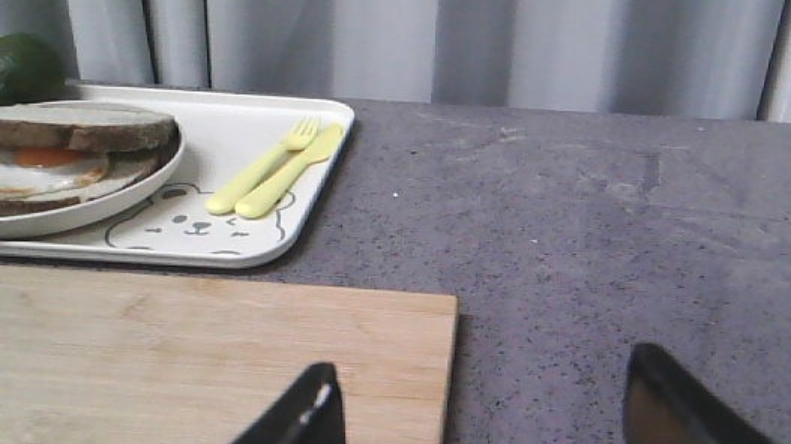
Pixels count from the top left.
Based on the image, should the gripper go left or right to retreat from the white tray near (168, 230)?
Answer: right
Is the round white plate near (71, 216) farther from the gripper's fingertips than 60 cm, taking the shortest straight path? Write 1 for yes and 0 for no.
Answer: 0
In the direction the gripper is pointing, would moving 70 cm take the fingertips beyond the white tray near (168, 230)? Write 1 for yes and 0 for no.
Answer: 1
